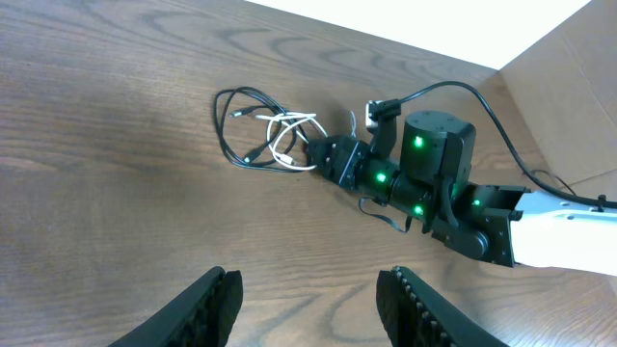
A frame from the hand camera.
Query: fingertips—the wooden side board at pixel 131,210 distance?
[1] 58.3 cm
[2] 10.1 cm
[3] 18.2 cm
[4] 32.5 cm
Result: 4
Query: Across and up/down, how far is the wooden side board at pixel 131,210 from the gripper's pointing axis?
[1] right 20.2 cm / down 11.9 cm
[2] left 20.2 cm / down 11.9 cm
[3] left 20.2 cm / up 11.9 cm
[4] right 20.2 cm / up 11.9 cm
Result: 2
